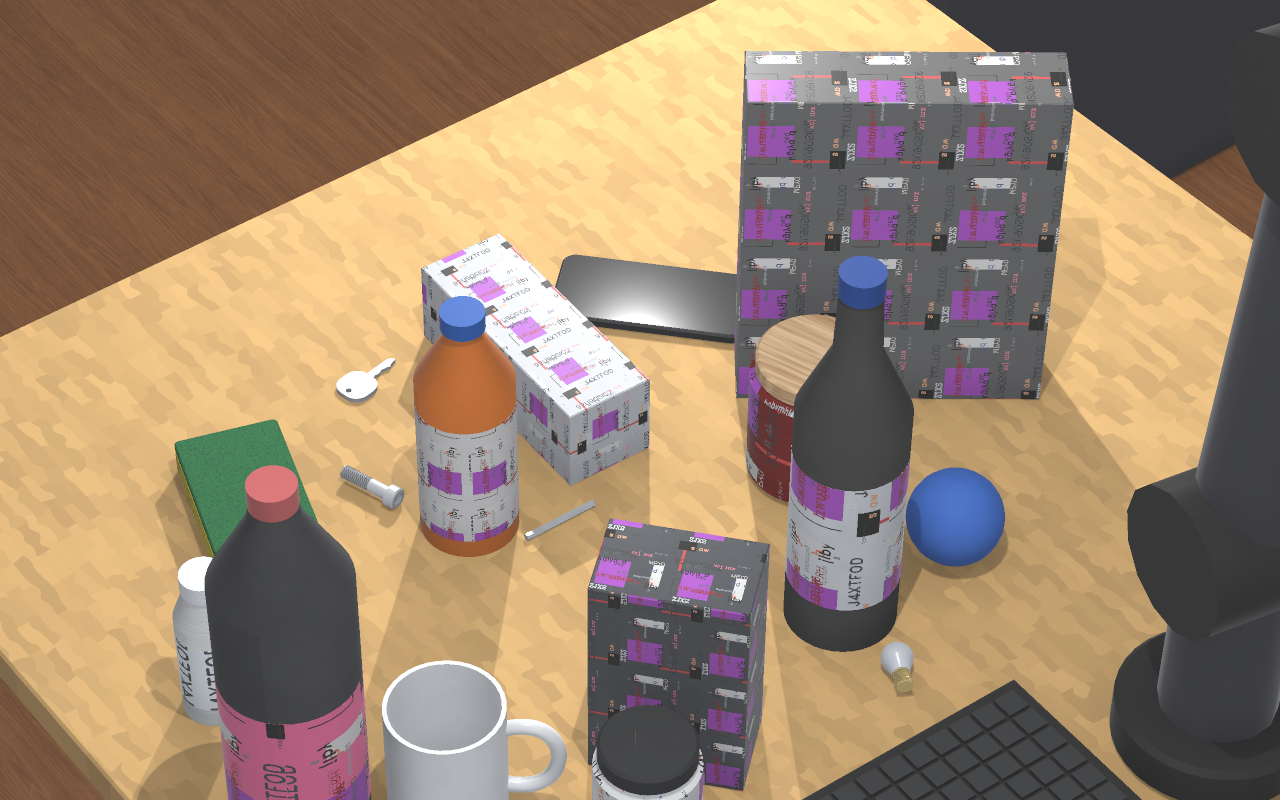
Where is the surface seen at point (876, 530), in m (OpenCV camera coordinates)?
(0.151, 0.083, 2.244)

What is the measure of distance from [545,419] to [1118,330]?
437 millimetres

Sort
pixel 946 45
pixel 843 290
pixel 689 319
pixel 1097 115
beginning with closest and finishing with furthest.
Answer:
pixel 843 290, pixel 689 319, pixel 946 45, pixel 1097 115

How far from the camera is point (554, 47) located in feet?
13.52

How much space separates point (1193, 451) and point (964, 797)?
14.87 inches

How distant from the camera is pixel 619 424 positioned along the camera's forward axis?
2419 mm

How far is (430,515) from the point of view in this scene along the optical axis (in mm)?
2366

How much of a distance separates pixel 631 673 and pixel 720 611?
0.09m

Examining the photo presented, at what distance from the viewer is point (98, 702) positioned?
228.0 cm

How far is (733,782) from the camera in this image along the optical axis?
2.23 m

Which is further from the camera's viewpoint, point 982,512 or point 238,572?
point 982,512

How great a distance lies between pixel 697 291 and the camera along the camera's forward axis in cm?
256.3

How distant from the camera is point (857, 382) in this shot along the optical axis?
2.17m

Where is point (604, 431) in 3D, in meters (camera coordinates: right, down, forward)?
(-0.024, 0.022, 2.414)

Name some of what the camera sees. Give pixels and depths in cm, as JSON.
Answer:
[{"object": "mug", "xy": [461, 725], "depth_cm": 222.0}, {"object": "bottle", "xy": [466, 436], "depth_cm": 229.9}]

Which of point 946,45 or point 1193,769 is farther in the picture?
point 946,45

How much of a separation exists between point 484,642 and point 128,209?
169.1 centimetres

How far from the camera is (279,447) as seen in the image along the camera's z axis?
2.41 m
